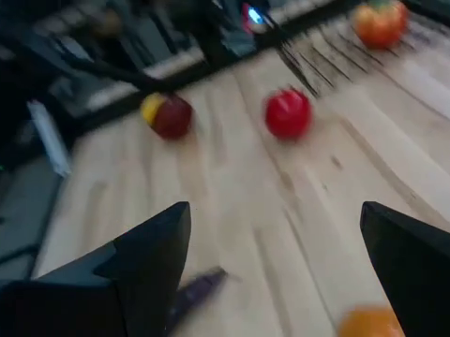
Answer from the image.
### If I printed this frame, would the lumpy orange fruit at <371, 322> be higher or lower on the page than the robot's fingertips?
Lower.

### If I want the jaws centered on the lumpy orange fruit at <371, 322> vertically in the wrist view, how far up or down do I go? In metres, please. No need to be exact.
0.12m down.

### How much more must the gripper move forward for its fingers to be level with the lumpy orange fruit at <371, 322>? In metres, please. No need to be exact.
0.06m.

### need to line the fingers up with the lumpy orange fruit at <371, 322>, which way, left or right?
Right.

